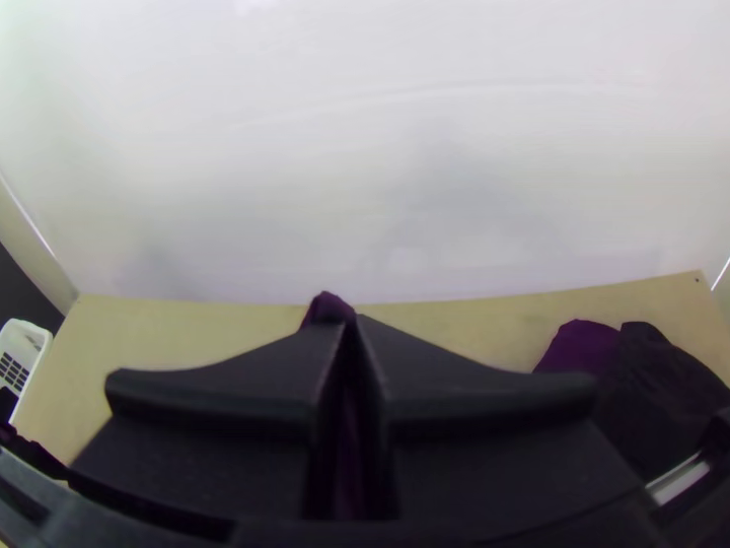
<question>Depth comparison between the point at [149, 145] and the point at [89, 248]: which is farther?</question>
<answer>The point at [89, 248].</answer>
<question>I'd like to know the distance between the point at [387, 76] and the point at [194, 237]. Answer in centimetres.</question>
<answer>45.0 cm.</answer>
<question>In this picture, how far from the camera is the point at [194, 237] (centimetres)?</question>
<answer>59.1 cm.</answer>
